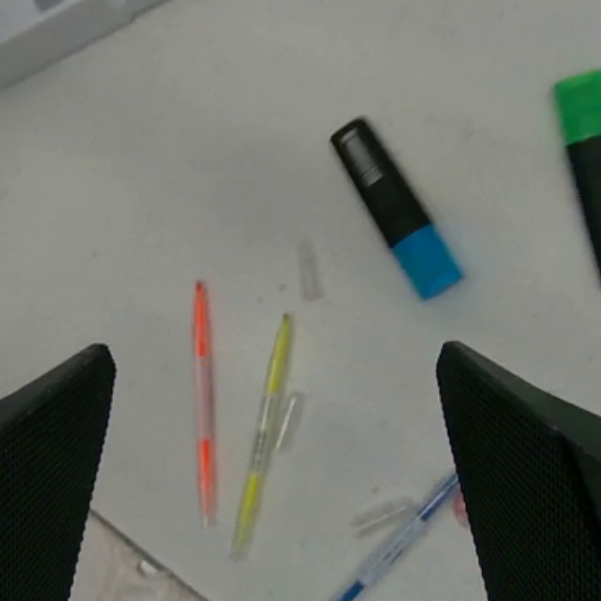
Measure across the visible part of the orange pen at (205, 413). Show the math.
True size ≈ 14.4 cm
Edge pixels: (201, 281), (209, 523)
Size in the image = √((209 − 201)² + (523 − 281)²) = 242 px
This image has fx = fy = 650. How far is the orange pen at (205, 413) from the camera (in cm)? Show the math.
Distance from the camera = focal length × true size ÷ size in the image = 650 × 14.4 ÷ 242 = 38.7 cm
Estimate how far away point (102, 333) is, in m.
0.42
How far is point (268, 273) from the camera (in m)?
0.38
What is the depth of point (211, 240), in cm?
39.3
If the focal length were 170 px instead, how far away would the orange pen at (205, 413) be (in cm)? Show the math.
Distance from the camera = focal length × true size ÷ size in the image = 170 × 14.4 ÷ 242 = 10.1 cm
